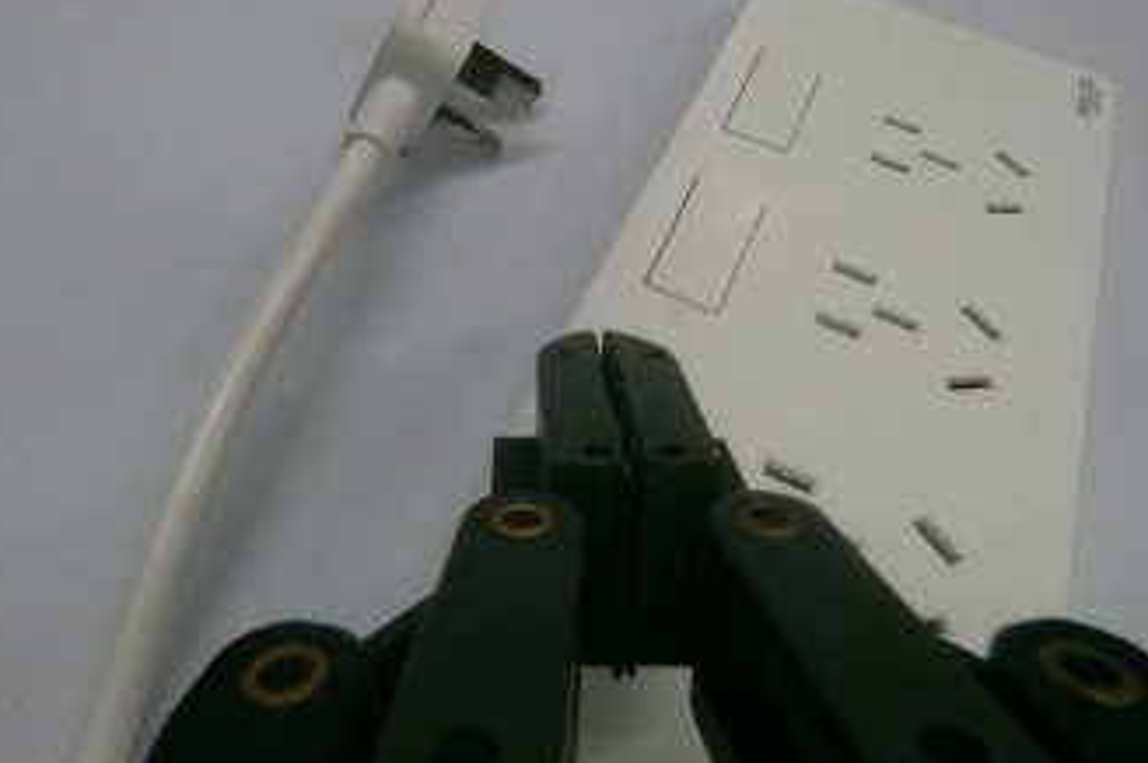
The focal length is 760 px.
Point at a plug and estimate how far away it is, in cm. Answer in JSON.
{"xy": [432, 57], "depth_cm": 15.1}
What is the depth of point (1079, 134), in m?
0.161
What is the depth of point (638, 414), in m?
0.084
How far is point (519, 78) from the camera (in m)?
0.178
